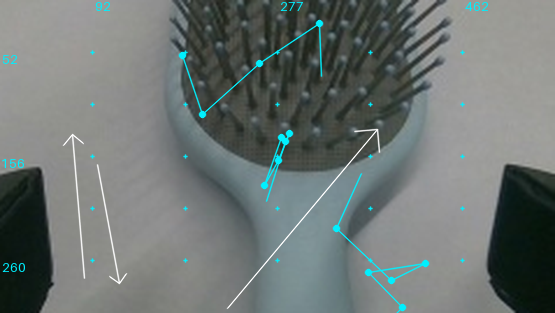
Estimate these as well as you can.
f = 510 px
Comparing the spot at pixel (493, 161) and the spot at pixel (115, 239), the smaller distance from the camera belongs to the spot at pixel (115, 239).
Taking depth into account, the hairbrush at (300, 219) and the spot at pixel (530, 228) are 5 cm apart.
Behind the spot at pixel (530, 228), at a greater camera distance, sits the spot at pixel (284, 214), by 3 cm.
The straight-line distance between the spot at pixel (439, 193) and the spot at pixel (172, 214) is 7 cm.
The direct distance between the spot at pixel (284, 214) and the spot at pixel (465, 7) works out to 11 cm.
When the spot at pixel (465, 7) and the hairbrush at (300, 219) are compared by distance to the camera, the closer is the hairbrush at (300, 219).
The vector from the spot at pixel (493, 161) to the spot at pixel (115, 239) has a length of 11 cm.
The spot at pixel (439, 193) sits 14 cm from the camera.
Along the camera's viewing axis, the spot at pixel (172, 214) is 13 cm out.
